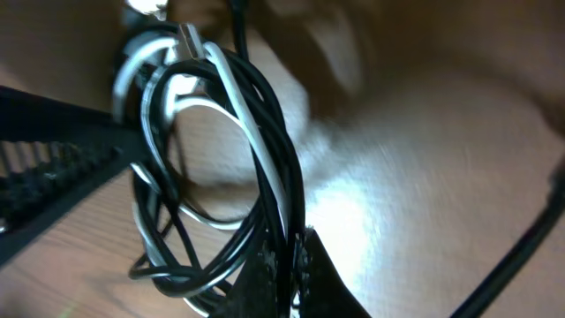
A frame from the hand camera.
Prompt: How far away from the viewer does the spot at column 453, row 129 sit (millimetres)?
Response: About 111 millimetres

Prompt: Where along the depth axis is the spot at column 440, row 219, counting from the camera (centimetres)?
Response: About 12.7 centimetres

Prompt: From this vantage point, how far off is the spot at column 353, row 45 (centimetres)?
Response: About 10.9 centimetres

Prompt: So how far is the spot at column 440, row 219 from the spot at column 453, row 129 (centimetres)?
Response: About 4.2 centimetres

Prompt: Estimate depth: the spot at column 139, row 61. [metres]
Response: About 0.135 metres

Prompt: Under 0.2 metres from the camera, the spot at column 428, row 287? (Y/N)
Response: Y

